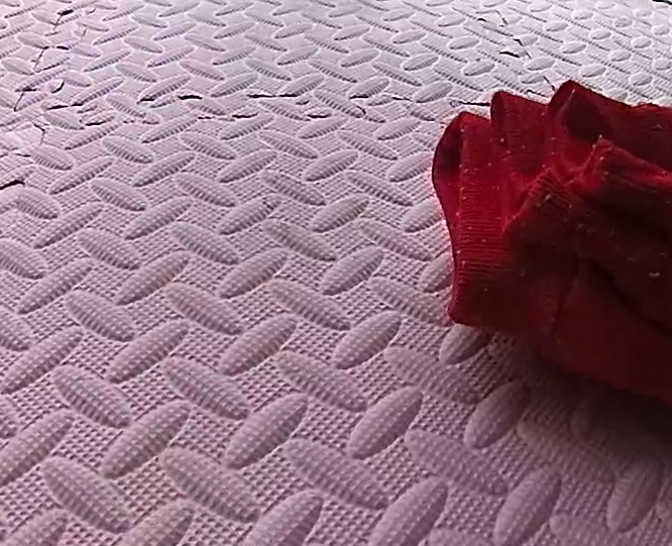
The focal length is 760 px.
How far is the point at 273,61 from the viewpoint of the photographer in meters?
0.422

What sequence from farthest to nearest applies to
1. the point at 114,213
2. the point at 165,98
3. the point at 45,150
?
the point at 165,98, the point at 45,150, the point at 114,213

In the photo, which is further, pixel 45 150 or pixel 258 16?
pixel 258 16

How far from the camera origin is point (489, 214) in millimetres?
236

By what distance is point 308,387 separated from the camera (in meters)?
0.242

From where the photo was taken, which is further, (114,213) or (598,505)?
(114,213)

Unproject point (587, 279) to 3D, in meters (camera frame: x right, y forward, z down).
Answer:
(0.075, 0.217, 0.001)

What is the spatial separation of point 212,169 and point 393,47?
0.563 feet

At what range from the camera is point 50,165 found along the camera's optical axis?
0.329 meters

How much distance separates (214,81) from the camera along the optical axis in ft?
1.308

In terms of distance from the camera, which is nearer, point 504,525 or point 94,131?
point 504,525

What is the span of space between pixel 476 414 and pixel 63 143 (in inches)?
9.30

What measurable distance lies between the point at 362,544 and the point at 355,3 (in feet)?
1.326

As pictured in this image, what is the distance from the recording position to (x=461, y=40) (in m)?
0.477

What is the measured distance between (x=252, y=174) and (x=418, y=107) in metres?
0.112

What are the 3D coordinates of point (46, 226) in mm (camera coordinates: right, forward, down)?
(-120, 296, -24)

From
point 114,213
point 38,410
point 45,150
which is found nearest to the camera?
point 38,410

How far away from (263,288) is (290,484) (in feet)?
0.282

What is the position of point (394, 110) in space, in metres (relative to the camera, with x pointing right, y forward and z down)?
(0.027, 0.392, -0.086)

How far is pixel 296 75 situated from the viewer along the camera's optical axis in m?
0.411

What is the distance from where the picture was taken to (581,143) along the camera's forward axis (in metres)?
0.245

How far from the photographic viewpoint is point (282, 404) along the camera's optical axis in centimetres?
23.6

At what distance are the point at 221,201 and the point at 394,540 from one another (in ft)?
0.555
